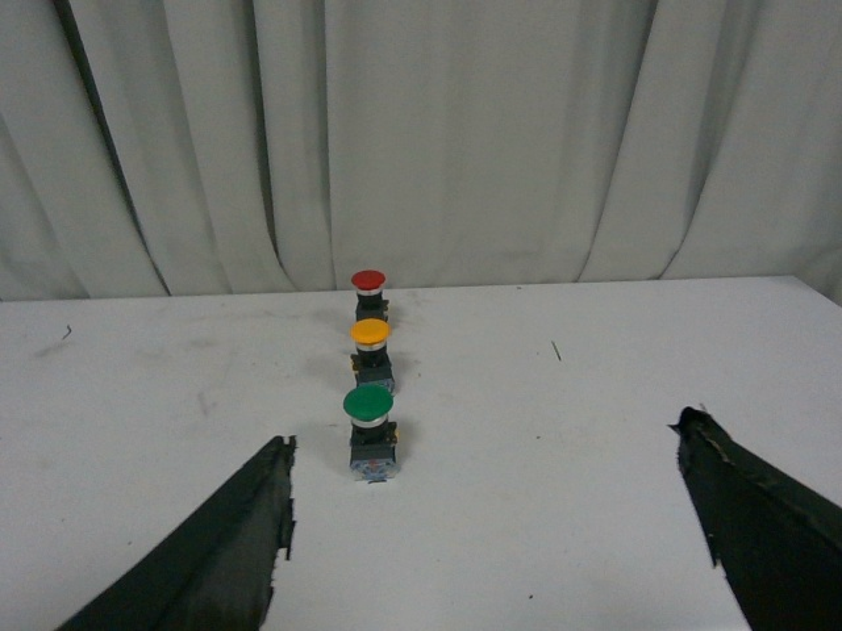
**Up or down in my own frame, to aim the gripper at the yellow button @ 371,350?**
down

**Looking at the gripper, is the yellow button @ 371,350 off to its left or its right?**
left

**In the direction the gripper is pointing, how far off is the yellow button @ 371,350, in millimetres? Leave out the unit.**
330

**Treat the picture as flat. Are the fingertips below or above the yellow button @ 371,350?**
below

